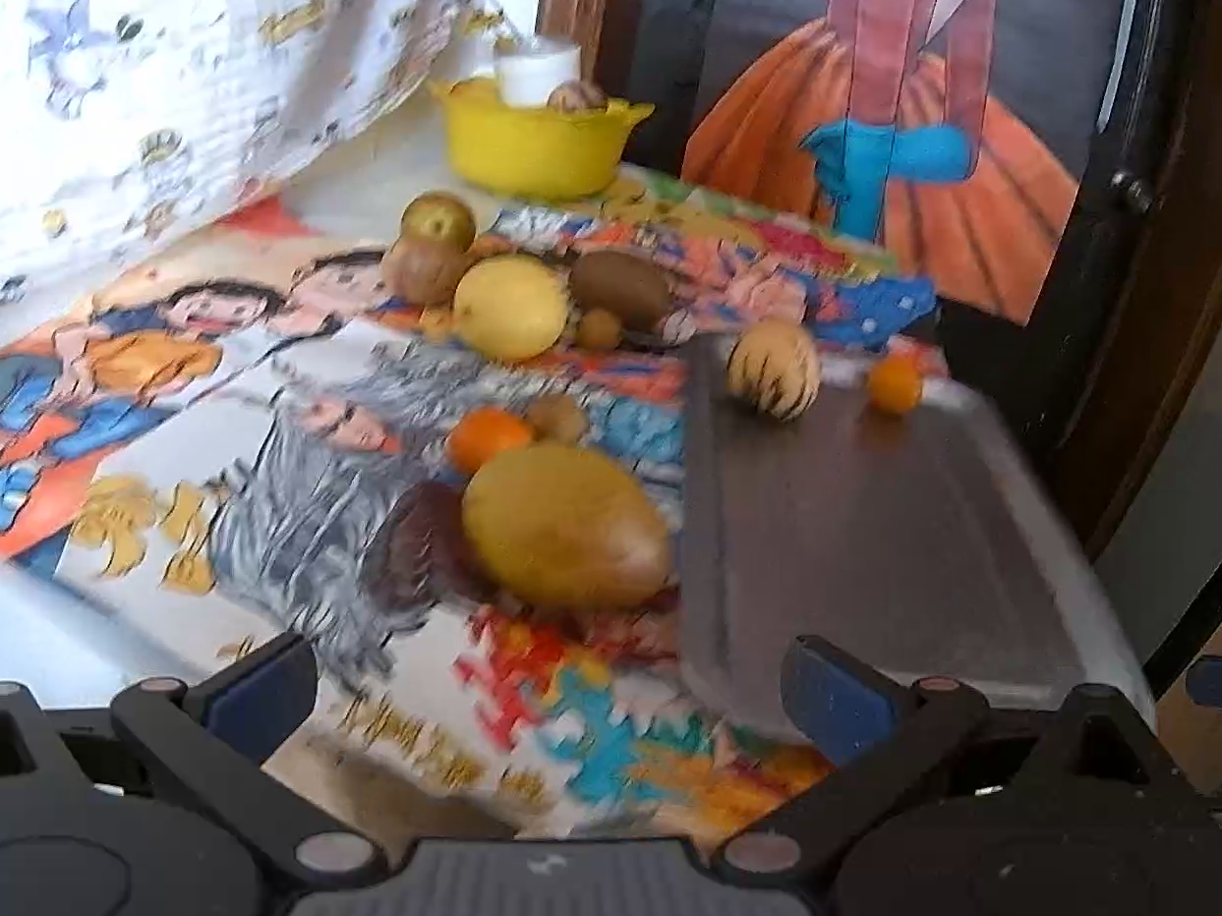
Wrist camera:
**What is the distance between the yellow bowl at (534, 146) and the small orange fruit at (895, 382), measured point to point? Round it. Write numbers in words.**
fifteen inches

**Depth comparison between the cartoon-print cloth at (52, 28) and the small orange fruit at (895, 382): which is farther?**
the small orange fruit

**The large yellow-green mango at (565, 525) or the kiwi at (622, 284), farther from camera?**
the kiwi

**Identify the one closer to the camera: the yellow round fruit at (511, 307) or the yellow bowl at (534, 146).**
the yellow round fruit

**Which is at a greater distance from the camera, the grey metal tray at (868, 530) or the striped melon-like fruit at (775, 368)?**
the striped melon-like fruit

